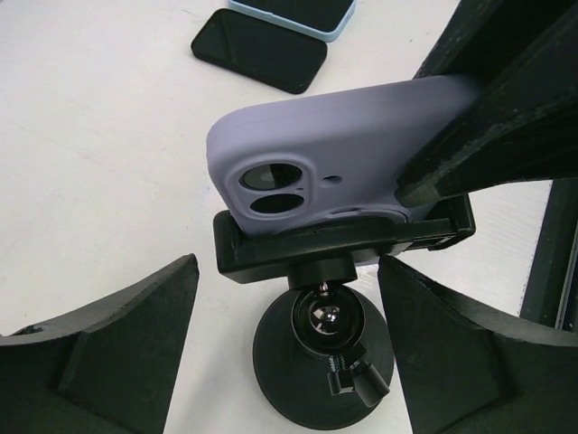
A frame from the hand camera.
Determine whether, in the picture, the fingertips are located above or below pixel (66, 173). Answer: Below
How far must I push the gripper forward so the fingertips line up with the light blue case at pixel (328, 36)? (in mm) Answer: 343 mm
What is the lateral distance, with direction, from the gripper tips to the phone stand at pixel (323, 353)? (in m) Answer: 0.014 m right
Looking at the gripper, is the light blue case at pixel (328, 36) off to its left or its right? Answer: Right
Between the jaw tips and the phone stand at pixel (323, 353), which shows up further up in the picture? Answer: The jaw tips
